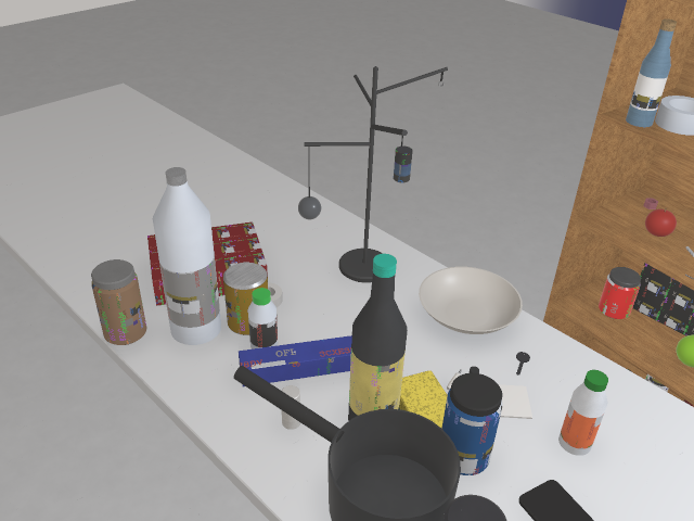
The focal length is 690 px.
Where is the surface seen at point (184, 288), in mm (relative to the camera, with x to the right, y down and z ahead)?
(-260, 44, 1102)

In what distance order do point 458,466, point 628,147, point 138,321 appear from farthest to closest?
point 628,147
point 138,321
point 458,466

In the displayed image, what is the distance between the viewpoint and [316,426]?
3.014ft

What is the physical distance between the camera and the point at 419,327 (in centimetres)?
123.0

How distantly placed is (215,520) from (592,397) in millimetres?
1118

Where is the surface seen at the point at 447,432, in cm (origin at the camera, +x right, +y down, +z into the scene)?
(13.8, 23.7, 94.8)

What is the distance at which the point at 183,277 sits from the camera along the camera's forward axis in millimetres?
1090

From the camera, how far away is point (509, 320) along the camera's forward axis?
1.22 m

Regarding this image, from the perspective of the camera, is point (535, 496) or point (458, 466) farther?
point (535, 496)

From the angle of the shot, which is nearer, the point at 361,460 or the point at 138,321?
the point at 361,460

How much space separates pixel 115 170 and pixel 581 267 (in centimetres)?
129.4

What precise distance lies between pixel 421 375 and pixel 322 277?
1.096 ft

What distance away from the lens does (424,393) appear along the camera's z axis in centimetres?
106.0

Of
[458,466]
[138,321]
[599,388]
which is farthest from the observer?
[138,321]

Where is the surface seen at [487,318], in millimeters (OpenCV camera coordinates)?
(255, 106, 1249)

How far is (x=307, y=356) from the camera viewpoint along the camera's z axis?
1.11 meters

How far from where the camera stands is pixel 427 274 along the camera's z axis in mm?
1359

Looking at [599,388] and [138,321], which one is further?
[138,321]

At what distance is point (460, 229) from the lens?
2.83 meters

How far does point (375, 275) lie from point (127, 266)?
0.47 meters

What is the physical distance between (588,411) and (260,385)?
1.499ft

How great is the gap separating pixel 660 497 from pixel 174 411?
71.7 centimetres

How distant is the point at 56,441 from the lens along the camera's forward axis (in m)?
1.90
